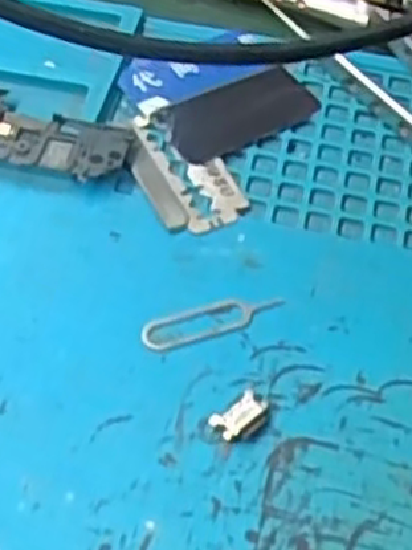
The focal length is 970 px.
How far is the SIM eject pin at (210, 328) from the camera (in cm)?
21.5
